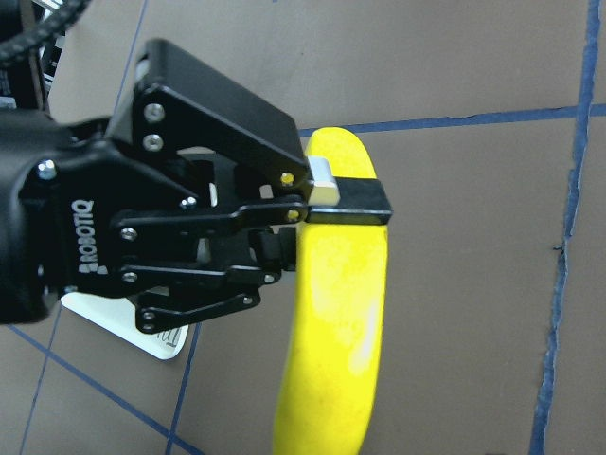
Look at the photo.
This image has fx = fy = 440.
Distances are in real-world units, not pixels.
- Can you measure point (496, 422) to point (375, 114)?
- about 311 millimetres
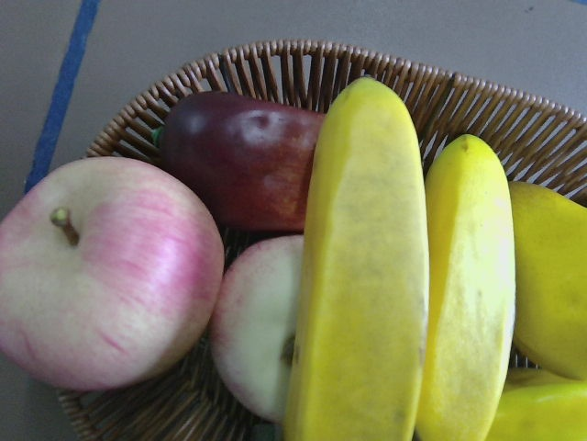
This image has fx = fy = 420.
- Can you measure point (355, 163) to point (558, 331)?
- about 123 millimetres
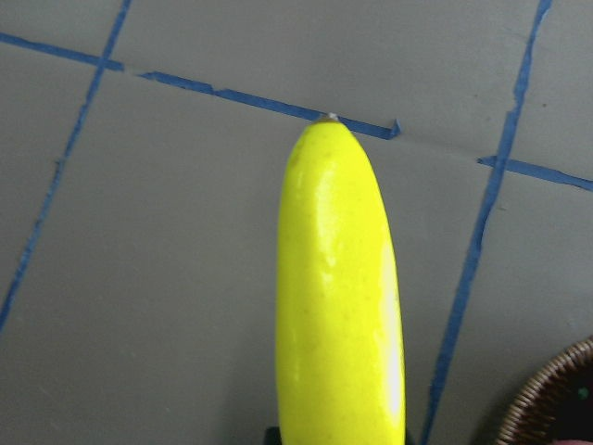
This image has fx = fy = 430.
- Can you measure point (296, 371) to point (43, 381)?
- about 386 millimetres
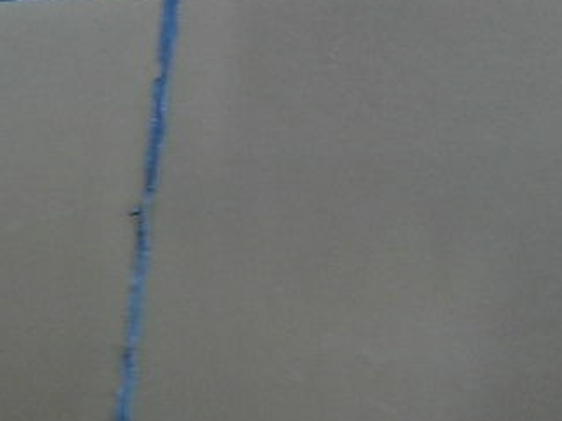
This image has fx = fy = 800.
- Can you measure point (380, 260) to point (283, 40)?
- about 106 millimetres
